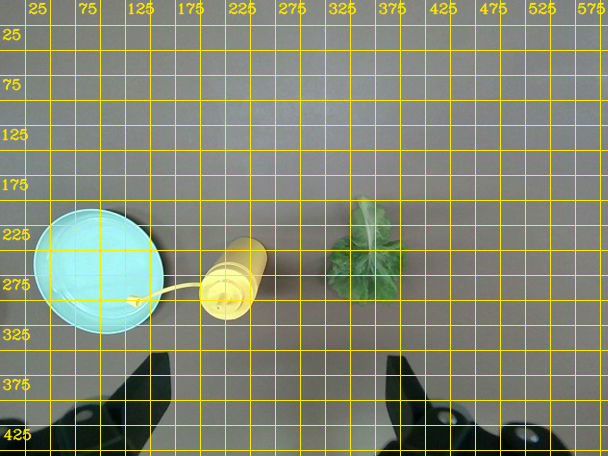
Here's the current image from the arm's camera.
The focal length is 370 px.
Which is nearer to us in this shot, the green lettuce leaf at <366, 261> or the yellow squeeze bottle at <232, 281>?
That would be the yellow squeeze bottle.
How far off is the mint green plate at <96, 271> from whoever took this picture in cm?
The depth is 57.6cm.
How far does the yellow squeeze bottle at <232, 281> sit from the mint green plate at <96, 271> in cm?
Just about 30.3cm.
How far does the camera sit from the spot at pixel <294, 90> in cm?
Its depth is about 52.4cm.
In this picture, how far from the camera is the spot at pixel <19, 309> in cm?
59.7cm.
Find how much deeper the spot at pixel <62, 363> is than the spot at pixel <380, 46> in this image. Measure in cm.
About 10.5cm.
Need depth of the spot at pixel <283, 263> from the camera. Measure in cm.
Depth: 57.6cm.
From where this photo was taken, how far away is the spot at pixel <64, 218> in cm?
It's roughly 53.9cm from the lens.
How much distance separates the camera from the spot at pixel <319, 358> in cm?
Roughly 60.8cm.
